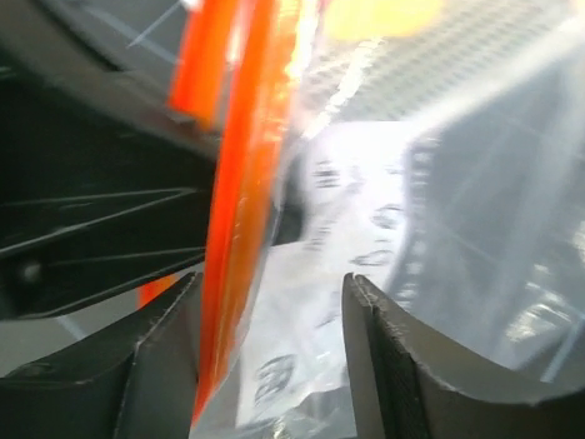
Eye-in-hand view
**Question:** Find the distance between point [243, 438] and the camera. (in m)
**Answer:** Point [243, 438] appears at a camera distance of 0.296 meters.

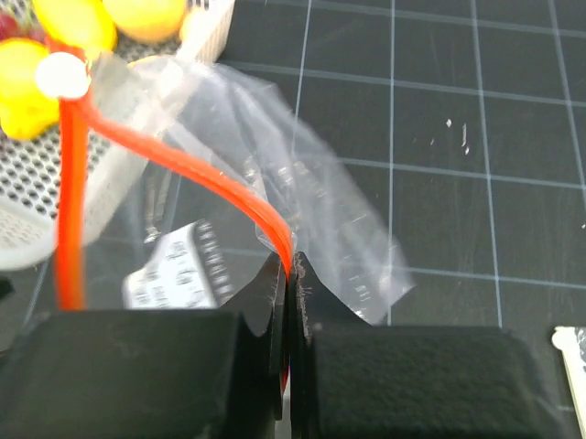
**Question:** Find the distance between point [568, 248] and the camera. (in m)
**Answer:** Point [568, 248] appears at a camera distance of 0.355 meters.

